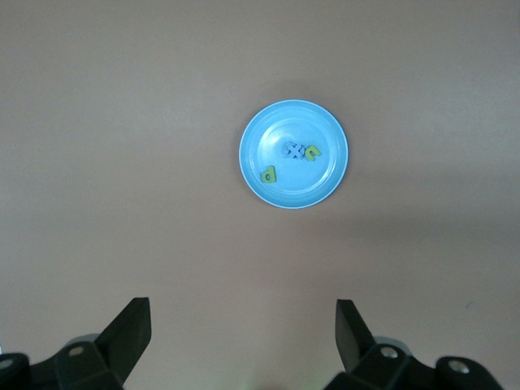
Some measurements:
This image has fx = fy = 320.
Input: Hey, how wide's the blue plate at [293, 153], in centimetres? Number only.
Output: 20
